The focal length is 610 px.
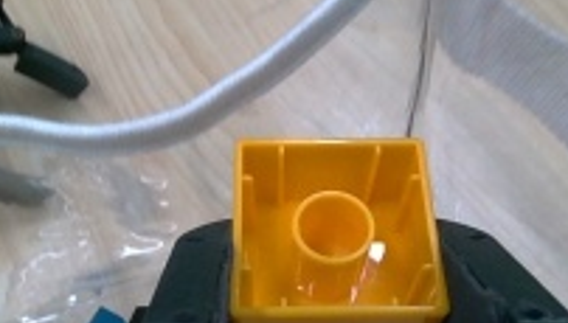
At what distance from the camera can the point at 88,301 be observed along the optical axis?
0.317 metres

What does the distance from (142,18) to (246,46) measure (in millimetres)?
75

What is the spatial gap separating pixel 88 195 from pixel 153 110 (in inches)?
2.61

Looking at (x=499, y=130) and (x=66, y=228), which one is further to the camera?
(x=499, y=130)

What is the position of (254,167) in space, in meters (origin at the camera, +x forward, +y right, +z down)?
(0.102, -0.005, 0.001)

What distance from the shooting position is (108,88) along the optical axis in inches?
15.35

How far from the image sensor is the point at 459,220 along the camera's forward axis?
0.335m

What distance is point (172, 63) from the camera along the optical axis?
398mm

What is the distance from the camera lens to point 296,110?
1.235ft

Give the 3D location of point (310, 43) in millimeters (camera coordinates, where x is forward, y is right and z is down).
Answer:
(134, 6, -25)

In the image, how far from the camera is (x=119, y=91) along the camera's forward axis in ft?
1.273

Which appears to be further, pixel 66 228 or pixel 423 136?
pixel 423 136

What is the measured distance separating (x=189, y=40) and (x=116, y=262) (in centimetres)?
15.8

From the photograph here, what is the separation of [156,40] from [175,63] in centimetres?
2.4

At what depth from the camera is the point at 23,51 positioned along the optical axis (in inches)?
13.99

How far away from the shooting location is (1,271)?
32.7 cm
